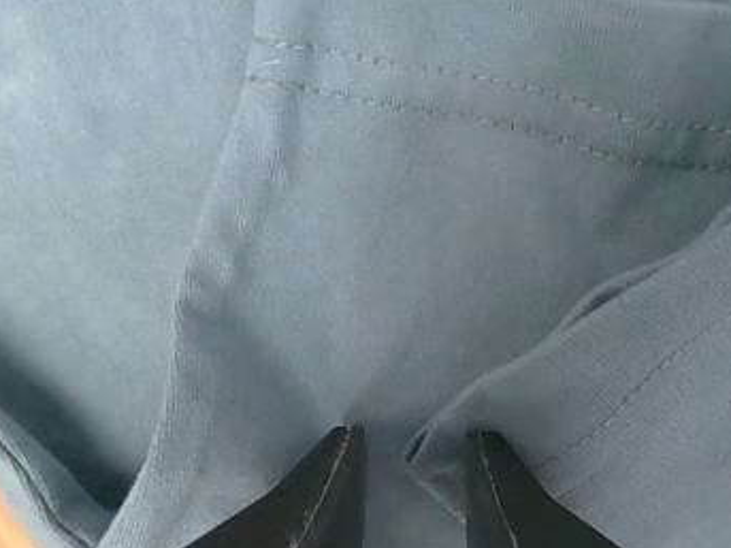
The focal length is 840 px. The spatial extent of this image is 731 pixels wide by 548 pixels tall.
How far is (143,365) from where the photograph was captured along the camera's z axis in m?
0.157

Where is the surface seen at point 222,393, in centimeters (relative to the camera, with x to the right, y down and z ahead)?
(-2.6, 2.2, 15.2)

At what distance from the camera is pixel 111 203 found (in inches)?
5.91

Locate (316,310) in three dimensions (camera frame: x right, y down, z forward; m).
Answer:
(-0.008, 0.007, 0.147)

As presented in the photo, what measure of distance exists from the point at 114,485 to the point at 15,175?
0.060 meters

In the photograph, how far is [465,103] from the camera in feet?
0.445

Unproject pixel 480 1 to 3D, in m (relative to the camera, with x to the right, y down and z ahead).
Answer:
(0.018, -0.042, 0.132)

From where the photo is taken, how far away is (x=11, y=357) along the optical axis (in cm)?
15.9

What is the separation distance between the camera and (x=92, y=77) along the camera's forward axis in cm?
14.5

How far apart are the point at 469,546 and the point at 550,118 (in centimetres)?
7.0

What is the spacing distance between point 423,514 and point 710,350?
6.2 centimetres

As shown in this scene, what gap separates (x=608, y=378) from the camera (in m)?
0.137

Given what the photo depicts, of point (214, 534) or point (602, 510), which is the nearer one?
point (214, 534)

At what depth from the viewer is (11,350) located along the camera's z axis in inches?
6.25

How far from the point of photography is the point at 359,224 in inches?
5.58

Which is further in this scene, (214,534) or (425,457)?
(425,457)

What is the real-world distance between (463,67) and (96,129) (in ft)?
0.205

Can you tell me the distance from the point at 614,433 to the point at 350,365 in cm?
4.8

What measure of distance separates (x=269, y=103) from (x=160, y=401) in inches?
2.32

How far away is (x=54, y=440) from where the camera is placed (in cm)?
16.2

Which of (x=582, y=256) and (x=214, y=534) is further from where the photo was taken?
(x=582, y=256)
